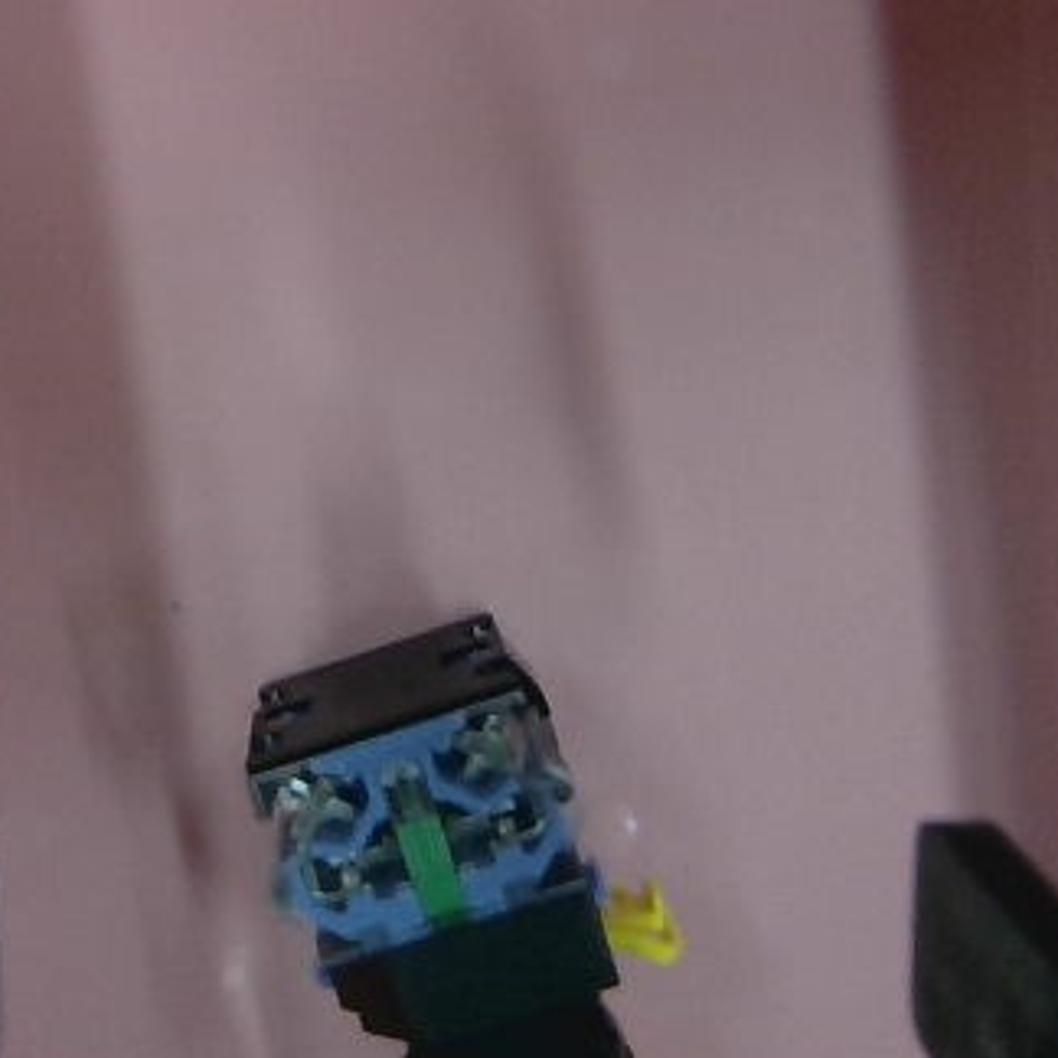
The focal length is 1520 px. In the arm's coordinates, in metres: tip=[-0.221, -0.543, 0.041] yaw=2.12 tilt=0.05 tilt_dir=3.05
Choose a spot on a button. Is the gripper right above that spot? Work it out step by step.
Button: at (422, 837)
Where the gripper would land: (432, 813)
Error right in the picture: about -0.001 m
Error up in the picture: about -0.003 m
Picture right, in the arm's axes = (cos(yaw), sin(yaw)) = (cos(2.12), sin(2.12)) = (-0.522, 0.853)
Picture up, in the arm's axes = (-sin(yaw), cos(yaw)) = (-0.853, -0.522)
Move = error right * picture right + error up * picture up = -0.001 * (-0.522, 0.853) + (-0.003) * (-0.853, -0.522) = (0.003, 0.001) m
Target = tip + move = (-0.221, -0.543) + (0.003, 0.001) = (-0.218, -0.542) m
Distance to move = sqrt(0.003^2 + 0.001^2) = 0.003 m
Lined up (within 0.02 m)? 0.003 < 0.02, so yes
